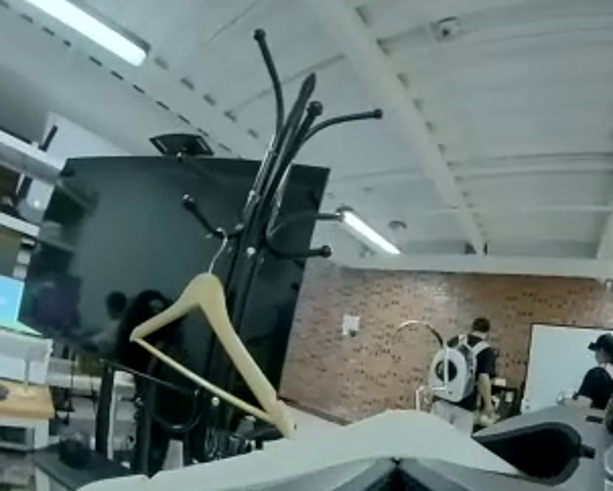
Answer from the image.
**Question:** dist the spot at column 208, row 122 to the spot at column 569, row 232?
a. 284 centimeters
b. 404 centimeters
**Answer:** b.

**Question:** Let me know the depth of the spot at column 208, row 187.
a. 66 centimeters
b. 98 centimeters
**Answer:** b.

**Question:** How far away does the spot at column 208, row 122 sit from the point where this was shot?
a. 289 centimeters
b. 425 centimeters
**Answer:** a.

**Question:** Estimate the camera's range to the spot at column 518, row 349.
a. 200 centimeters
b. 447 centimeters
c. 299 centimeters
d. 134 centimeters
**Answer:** c.

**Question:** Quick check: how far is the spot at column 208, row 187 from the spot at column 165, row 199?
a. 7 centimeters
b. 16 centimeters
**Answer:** b.

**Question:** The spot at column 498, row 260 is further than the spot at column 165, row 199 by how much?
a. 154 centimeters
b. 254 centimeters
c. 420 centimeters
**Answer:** b.

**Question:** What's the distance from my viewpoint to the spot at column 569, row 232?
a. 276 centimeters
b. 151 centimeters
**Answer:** a.

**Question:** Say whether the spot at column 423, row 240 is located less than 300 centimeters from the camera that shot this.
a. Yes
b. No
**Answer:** b.

